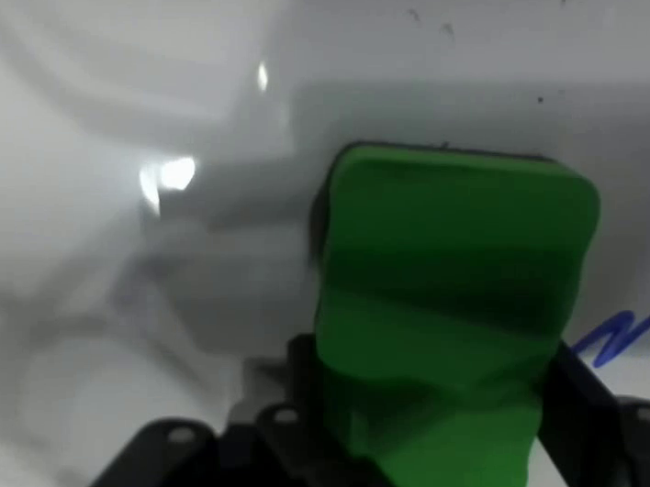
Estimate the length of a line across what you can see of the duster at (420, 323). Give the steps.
Physical span ≈ 5.4 cm
Endpoints: (318, 295), (551, 360)
Span in pixels = √((551 − 318)² + (360 − 295)²) = 242 px
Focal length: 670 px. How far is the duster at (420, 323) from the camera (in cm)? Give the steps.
Depth = focal length × physical span / span in pixels = 670 × 5.4 / 242 = 15.0 cm
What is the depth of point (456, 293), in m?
0.14
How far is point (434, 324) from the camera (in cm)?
14.5
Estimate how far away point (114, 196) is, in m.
0.15
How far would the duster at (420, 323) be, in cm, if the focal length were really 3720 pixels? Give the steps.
Depth = focal length × physical span / span in pixels = 3720 × 5.4 / 242 = 83.0 cm
